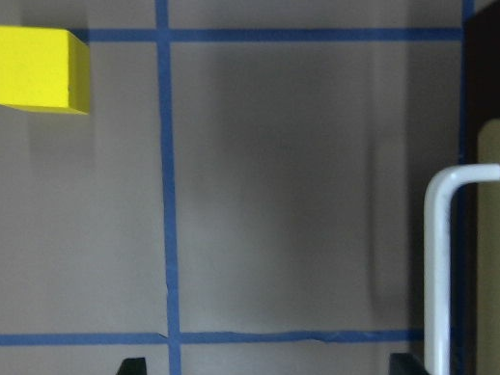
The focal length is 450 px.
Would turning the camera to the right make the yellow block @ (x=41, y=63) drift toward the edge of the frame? yes
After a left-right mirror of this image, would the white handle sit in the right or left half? left
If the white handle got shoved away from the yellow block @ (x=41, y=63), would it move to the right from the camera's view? yes
